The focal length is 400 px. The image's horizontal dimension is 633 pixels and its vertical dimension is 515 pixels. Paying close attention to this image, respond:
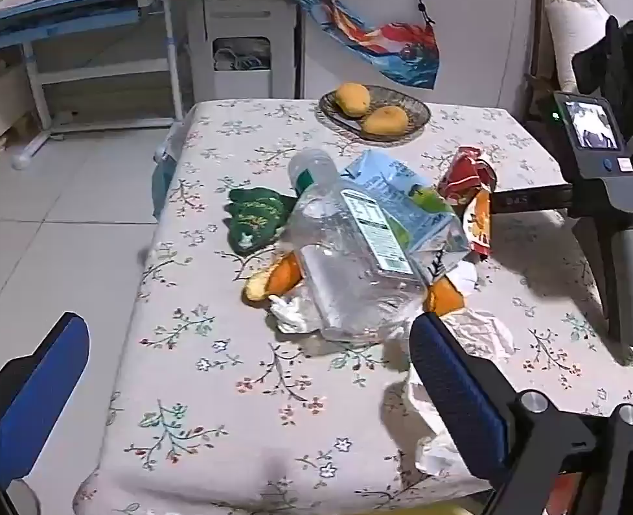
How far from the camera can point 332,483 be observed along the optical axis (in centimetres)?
19.8

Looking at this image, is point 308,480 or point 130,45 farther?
point 130,45

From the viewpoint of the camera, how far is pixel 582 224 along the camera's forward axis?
0.970 feet

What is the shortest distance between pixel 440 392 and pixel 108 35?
162.6cm

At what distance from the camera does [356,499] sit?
0.661 feet

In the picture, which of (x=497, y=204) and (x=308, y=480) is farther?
(x=497, y=204)

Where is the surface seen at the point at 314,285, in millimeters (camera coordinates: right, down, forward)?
(-1, 18, 268)

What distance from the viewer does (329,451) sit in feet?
0.692

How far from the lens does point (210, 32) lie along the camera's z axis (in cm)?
111.9

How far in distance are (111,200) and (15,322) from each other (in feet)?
1.579

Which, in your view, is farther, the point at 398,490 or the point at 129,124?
the point at 129,124

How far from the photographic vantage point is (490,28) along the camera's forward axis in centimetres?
118.8

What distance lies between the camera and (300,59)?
1250mm

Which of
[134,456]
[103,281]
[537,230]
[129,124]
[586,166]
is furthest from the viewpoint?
[129,124]

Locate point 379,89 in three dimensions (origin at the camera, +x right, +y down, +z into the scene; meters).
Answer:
(0.101, -0.245, 0.556)

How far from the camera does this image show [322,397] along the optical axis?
0.237 m

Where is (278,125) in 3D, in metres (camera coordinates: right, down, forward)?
(-0.046, -0.167, 0.488)

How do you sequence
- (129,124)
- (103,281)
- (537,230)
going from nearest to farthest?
1. (537,230)
2. (103,281)
3. (129,124)

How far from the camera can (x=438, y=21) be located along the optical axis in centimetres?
116.3

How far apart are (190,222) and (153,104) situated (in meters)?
1.354

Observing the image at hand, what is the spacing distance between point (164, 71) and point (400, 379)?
4.422ft

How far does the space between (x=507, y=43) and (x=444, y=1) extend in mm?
317

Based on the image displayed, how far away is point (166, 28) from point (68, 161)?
1.917ft
